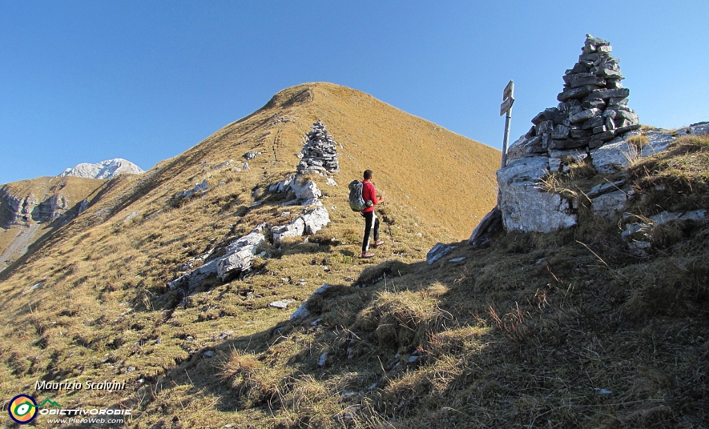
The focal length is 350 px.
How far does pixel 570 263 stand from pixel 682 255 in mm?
1408

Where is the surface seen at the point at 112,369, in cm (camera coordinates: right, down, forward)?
(-579, 370, 838)

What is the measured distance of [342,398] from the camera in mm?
4863

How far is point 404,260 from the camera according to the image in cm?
1195

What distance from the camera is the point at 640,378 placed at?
10.9ft

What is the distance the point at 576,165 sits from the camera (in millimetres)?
7895

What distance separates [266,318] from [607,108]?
33.3ft

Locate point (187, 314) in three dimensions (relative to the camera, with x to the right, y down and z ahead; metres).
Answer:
(-4.99, 3.00, 10.48)

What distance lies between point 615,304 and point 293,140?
34.1m

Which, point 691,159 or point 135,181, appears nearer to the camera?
point 691,159

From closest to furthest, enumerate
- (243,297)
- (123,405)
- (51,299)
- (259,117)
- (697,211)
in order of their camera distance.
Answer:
(697,211) → (123,405) → (243,297) → (51,299) → (259,117)

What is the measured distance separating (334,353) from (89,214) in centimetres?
5099

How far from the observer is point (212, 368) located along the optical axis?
274 inches

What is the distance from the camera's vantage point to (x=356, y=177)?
28984mm

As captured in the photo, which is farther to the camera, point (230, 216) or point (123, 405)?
point (230, 216)

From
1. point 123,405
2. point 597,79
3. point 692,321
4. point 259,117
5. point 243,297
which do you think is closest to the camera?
point 692,321

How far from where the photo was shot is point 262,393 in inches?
218

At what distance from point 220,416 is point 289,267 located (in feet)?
22.8

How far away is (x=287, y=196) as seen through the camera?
1842cm

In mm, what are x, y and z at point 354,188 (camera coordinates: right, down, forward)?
(12, -904, 12188)

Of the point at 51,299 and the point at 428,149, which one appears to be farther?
the point at 428,149

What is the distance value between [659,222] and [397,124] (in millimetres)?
60196

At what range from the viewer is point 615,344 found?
3922 millimetres
